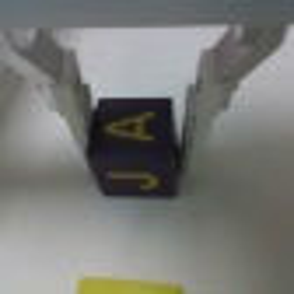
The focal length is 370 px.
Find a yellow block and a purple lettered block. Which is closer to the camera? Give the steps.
Yellow block: pixel (85, 285), depth ≈ 11.8 cm
Purple lettered block: pixel (131, 152), depth ≈ 14.6 cm
Depths: 11.8 < 14.6
Answer: yellow block
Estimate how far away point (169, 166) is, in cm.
14.9
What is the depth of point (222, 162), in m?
0.183
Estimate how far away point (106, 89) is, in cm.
22.7
